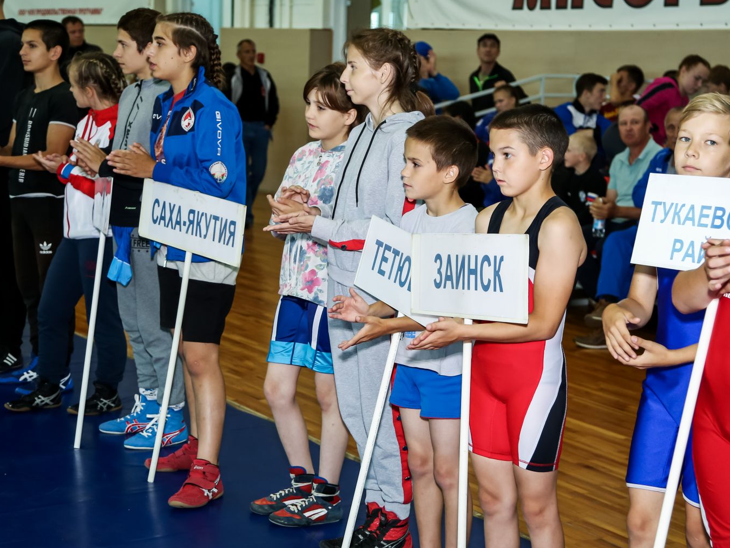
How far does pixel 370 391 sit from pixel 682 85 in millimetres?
4505

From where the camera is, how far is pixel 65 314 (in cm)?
406

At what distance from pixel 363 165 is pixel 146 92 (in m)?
1.15

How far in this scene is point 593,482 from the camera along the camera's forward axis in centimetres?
349

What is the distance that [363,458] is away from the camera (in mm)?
2527

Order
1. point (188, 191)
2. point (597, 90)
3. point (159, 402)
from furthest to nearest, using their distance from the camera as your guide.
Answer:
point (597, 90) > point (159, 402) > point (188, 191)

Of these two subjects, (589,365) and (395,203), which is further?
(589,365)

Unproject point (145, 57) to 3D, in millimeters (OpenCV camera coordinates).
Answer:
(-766, -757, 3513)

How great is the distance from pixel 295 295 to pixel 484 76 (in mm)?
5999

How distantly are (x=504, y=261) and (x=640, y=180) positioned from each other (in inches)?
147

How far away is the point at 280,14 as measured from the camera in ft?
38.4

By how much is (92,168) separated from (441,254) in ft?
5.61

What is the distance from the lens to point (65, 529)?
117 inches

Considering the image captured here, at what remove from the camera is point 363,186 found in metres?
2.71

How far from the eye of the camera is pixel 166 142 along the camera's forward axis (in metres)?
3.25

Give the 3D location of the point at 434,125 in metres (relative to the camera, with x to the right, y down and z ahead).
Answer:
(0.17, -0.37, 2.47)

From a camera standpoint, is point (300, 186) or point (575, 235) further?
point (300, 186)

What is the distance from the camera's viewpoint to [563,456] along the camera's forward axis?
375 centimetres

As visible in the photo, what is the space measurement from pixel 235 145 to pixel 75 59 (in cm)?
103

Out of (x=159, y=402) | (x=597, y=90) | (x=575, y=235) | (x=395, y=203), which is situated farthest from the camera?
(x=597, y=90)

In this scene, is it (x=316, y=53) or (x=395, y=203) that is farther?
(x=316, y=53)

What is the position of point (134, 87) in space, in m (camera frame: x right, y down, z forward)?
(-0.82, -0.66, 3.57)

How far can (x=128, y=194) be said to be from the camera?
3503mm
